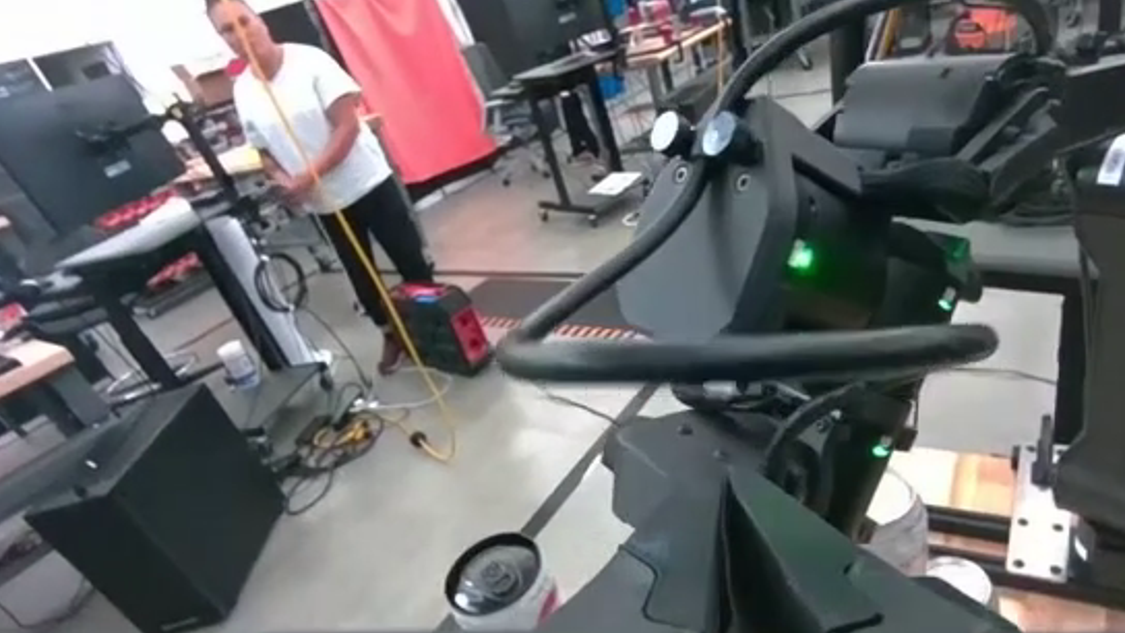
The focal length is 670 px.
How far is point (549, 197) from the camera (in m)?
4.989
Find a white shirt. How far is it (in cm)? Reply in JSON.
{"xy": [311, 81], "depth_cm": 247.4}
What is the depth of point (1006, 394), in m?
2.129
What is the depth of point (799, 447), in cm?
22.7
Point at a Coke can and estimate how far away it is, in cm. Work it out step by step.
Position in the image: (499, 588)
Edges: (452, 612), (543, 566)
Apparent size = √((543 - 452)² + (612 - 566)²) = 102 px
Actual size ≈ 5.1 cm
Distance = focal length × actual size / apparent size = 670 × 5.1 / 102 = 33.5 cm
